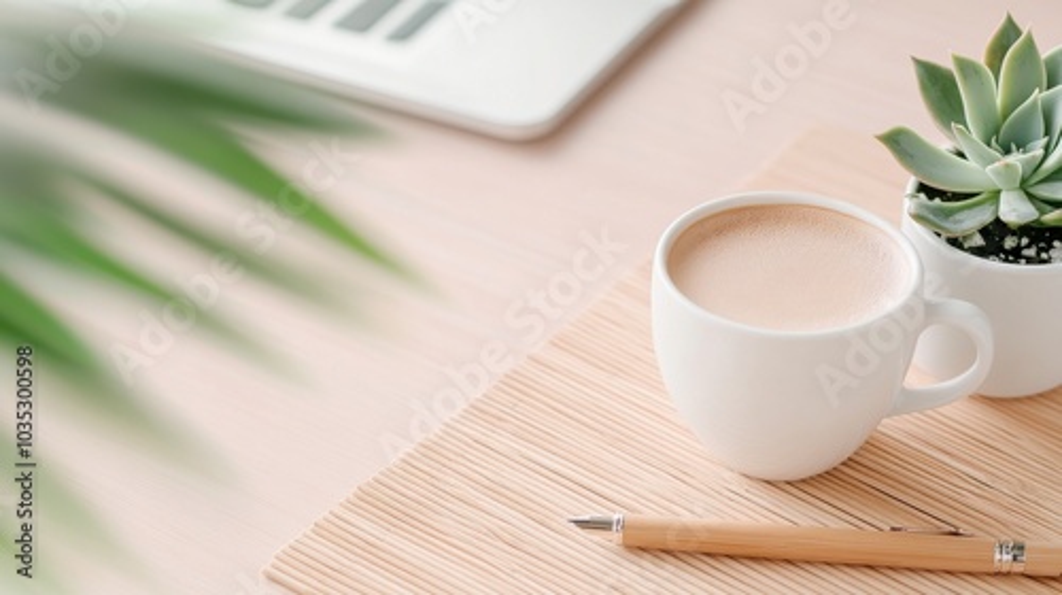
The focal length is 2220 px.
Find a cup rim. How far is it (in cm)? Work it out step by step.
Position in the image: (784, 200)
Edge pixels: (657, 245), (920, 264)
Span in pixels = √((920 − 657)² + (264 − 245)²) = 264 px
Real span ≈ 8.8 cm
Depth = focal length × real span ÷ span in pixels = 2220 × 8.8 ÷ 264 = 74.0 cm
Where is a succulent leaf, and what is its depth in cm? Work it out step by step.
Position in the image: (933, 162)
Edge pixels: (880, 134), (988, 188)
Span in pixels = √((988 − 880)² + (188 − 134)²) = 121 px
Real span ≈ 4.0 cm
Depth = focal length × real span ÷ span in pixels = 2220 × 4.0 ÷ 121 = 73.4 cm
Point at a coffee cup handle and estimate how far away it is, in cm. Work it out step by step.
Position in the image: (961, 381)
Edge pixels: (927, 409), (975, 307)
Span in pixels = √((975 − 927)² + (409 − 307)²) = 113 px
Real span ≈ 3.6 cm
Depth = focal length × real span ÷ span in pixels = 2220 × 3.6 ÷ 113 = 70.7 cm
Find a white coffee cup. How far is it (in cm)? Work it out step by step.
Position in the image: (801, 370)
Edge pixels: (661, 366), (988, 349)
Span in pixels = √((988 − 661)² + (366 − 349)²) = 327 px
Real span ≈ 10.3 cm
Depth = focal length × real span ÷ span in pixels = 2220 × 10.3 ÷ 327 = 69.9 cm
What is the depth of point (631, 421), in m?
0.753
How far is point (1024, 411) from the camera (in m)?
0.762
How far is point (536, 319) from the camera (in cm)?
81.3
